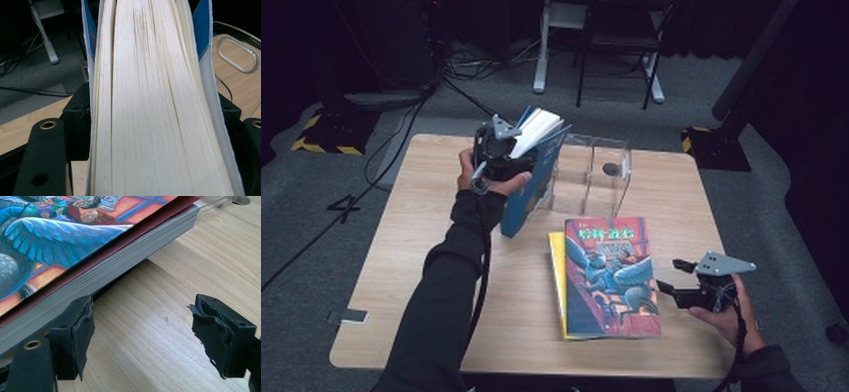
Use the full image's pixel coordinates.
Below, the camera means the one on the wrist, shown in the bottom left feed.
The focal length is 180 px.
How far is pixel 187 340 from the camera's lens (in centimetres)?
15.8

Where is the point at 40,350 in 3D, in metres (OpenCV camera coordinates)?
(-0.031, 0.019, 0.060)

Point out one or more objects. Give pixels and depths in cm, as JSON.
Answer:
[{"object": "illustrated book", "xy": [38, 248], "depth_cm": 10.5}]

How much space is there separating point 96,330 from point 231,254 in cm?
19.7

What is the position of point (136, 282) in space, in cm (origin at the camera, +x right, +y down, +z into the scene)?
(0.7, -1.3, 19.3)

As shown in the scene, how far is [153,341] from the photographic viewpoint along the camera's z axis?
0.155m

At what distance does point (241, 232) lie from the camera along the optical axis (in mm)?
262

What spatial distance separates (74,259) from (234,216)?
0.296 metres

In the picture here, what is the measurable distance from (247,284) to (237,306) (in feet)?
0.125

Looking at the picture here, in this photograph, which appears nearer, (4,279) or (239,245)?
(4,279)

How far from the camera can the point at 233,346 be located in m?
0.071

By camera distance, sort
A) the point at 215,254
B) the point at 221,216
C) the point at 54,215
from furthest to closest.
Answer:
the point at 221,216, the point at 215,254, the point at 54,215

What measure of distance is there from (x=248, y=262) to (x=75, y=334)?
23.8cm

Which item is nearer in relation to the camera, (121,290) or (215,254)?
(121,290)

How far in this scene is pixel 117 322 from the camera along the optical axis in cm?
16.3

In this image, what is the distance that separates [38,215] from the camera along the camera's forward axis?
12.8 cm

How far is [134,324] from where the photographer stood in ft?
0.537

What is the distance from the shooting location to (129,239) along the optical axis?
0.383ft
